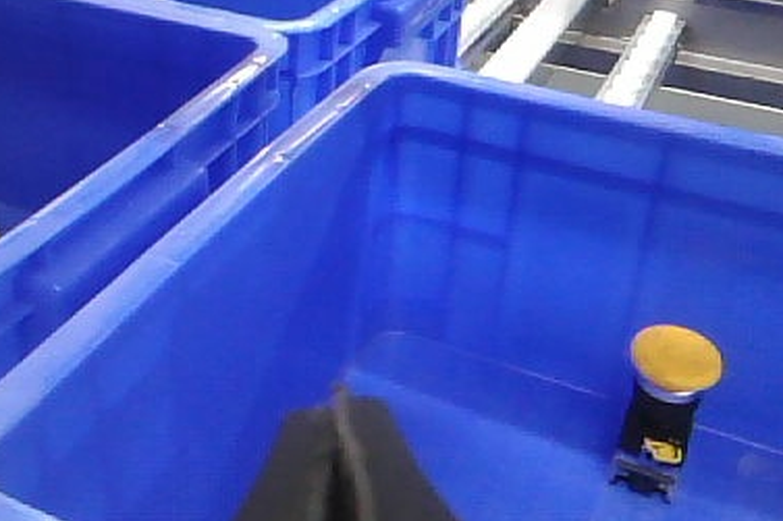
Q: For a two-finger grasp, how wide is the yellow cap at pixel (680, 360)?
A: My estimate is 1.5 inches.
